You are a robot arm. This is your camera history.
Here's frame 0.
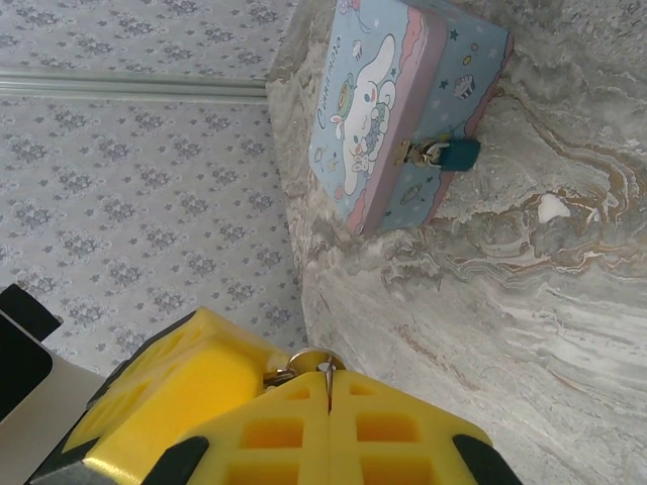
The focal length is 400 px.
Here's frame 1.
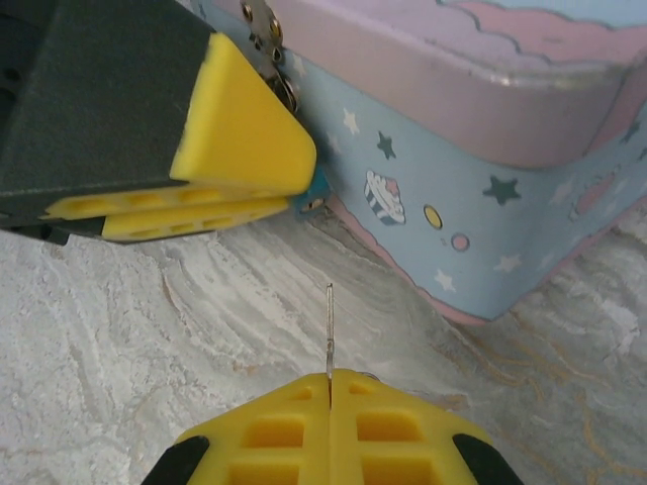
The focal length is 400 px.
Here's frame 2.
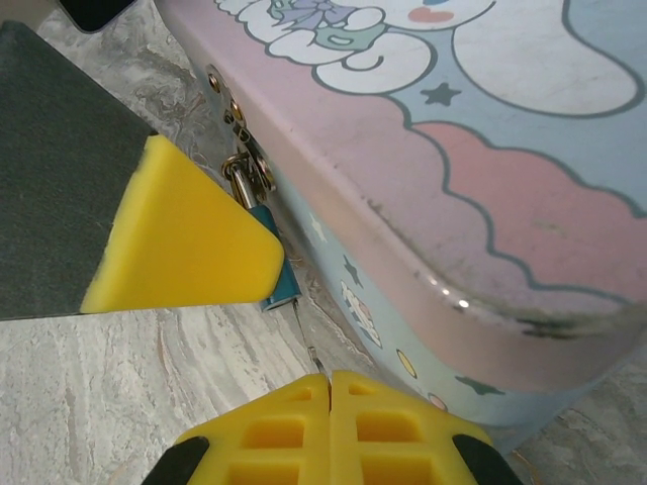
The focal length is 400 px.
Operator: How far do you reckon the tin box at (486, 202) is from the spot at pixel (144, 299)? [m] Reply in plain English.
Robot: Straight line: 0.061 meters.
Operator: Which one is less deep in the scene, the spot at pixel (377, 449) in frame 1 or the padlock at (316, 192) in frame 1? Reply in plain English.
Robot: The spot at pixel (377, 449) in frame 1 is closer.
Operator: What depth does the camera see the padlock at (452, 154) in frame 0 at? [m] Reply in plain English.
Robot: 0.293 meters from the camera.
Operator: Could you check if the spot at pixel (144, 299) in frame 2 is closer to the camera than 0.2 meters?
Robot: yes
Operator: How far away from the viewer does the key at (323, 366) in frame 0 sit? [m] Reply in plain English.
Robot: Approximately 0.094 meters.
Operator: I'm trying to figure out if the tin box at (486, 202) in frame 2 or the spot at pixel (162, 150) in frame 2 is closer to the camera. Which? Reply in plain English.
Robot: Going with the tin box at (486, 202) in frame 2.
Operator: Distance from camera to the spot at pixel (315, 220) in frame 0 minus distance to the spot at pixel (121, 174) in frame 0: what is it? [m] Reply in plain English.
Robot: -0.097 meters, approximately.
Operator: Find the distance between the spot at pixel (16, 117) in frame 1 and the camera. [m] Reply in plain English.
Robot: About 0.075 meters.
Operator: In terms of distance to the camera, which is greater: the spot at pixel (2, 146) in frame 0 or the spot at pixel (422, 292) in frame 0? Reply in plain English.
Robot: It would be the spot at pixel (2, 146) in frame 0.
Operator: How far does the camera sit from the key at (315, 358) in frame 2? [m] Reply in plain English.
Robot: 0.163 meters.
